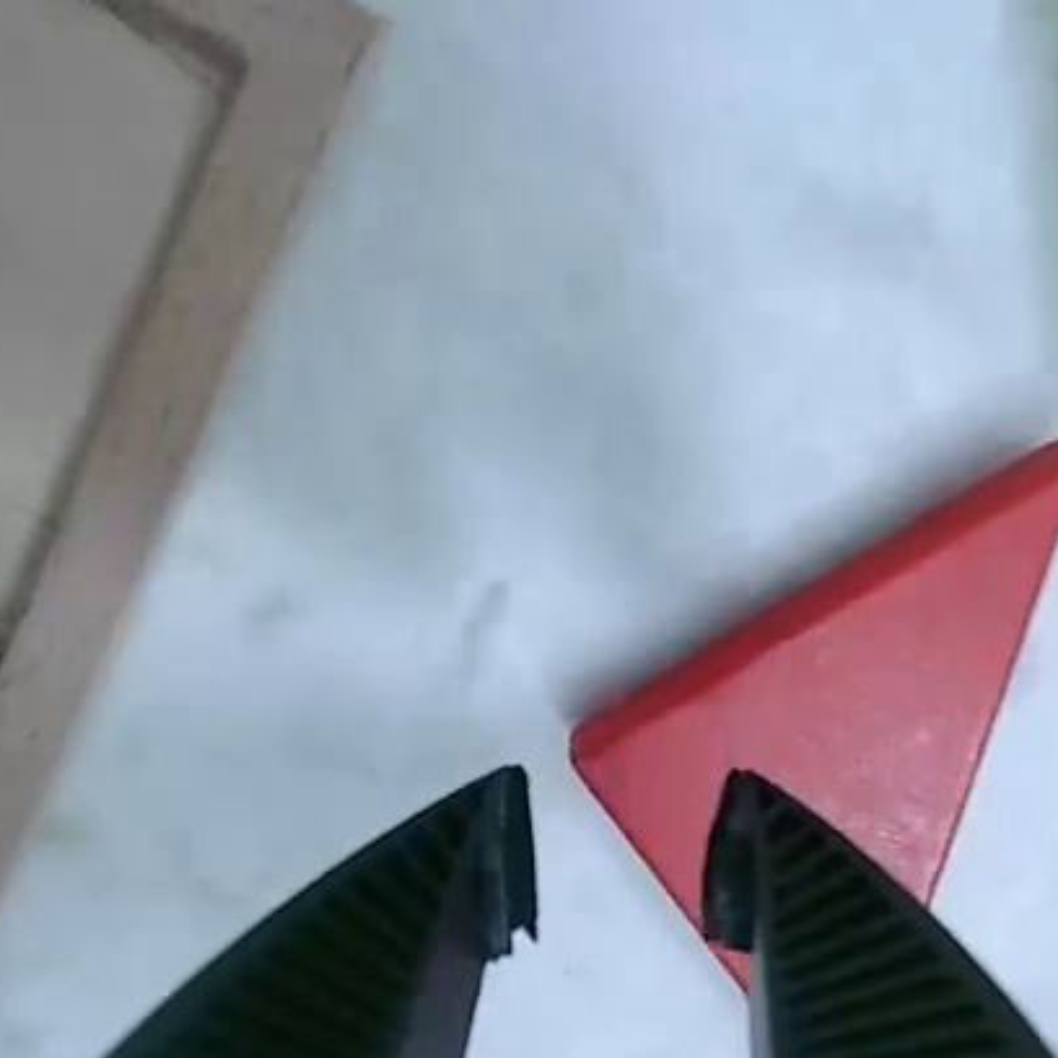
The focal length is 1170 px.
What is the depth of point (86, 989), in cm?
16.8
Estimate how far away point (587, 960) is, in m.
0.163
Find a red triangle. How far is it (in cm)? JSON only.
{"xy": [857, 693], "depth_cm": 14.0}
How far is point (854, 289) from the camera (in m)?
0.128
